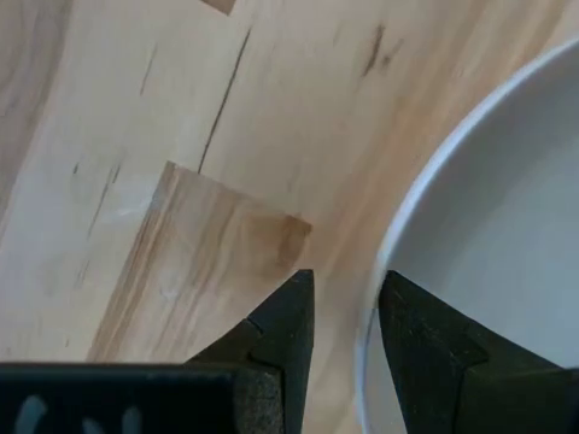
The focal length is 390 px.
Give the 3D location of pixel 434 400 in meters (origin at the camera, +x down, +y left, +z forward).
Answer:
(0.033, -0.026, 0.068)

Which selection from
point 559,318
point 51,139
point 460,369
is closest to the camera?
point 460,369

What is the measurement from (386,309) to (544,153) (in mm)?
71

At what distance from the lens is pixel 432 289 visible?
12.0 centimetres

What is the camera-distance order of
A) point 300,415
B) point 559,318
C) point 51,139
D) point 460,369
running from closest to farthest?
point 460,369 < point 300,415 < point 51,139 < point 559,318

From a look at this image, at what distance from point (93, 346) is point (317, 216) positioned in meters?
0.076

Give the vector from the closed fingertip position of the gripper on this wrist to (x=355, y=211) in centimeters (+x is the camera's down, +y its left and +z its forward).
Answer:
(-2.2, -0.2, 0.6)

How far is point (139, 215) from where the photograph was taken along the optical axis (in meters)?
0.110

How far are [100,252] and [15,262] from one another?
0.88 inches

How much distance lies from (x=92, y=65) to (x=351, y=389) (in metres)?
0.122

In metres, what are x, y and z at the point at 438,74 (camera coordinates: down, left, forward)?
(-0.040, -0.042, 0.106)

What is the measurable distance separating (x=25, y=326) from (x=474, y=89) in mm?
144

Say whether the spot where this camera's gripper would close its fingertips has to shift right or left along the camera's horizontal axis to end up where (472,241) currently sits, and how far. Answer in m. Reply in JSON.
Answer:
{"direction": "right", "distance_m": 0.040}

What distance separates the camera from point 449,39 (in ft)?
0.342

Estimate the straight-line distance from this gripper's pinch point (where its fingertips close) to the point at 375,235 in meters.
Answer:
0.019

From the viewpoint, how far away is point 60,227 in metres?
0.109

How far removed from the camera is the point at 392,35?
10.3 centimetres

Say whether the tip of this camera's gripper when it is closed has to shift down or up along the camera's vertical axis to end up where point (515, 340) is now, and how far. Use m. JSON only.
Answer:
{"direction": "down", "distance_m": 0.023}

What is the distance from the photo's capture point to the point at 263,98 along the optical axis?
10.4 centimetres

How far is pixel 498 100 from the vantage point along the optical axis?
0.338ft

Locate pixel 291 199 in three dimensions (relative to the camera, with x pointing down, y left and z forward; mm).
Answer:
(-5, -1, 112)

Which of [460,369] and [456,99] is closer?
[460,369]

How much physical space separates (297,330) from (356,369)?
0.064m

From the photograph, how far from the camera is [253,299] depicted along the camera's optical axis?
0.119 metres

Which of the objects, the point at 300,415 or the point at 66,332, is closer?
the point at 300,415

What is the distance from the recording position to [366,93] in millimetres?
106
